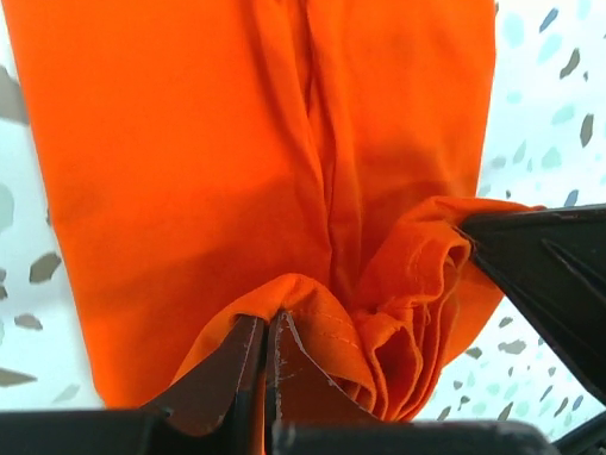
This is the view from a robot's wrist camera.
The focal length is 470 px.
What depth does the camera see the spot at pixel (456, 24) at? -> Around 216 mm.
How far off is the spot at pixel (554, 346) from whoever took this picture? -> Around 159 mm.
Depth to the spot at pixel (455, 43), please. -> Around 219 mm.
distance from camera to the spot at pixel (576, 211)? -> Around 155 mm.
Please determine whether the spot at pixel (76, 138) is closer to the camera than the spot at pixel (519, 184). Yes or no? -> Yes.
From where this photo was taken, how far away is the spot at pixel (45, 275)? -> Around 174 mm.
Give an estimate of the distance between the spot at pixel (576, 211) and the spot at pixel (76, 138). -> Around 172 mm.
